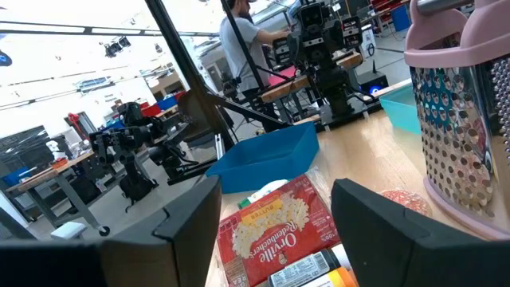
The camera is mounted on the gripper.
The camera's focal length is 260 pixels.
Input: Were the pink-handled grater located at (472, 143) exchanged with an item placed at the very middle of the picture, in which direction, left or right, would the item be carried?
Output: right
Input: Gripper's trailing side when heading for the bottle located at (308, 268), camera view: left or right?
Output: left
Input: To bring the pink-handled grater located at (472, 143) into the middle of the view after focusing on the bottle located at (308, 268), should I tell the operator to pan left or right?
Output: right
